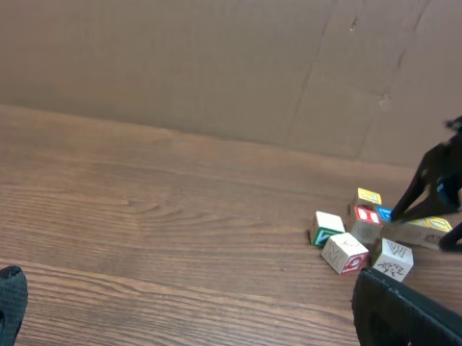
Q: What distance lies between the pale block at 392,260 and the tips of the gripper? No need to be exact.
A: roughly 13 in
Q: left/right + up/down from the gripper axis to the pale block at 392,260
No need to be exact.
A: right: 9 in and down: 6 in
